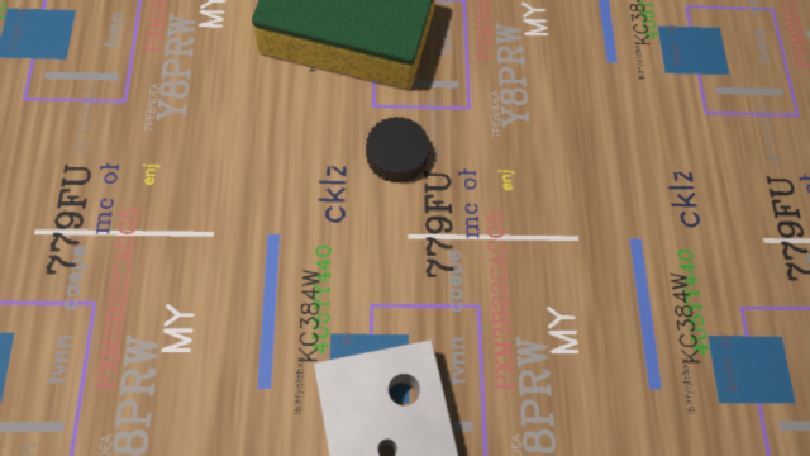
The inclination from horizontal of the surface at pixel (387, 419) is 0 deg.
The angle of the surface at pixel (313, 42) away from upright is 2 deg.
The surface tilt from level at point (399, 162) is 0 deg.
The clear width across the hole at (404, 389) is 17 mm.
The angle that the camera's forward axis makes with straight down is 23 deg.
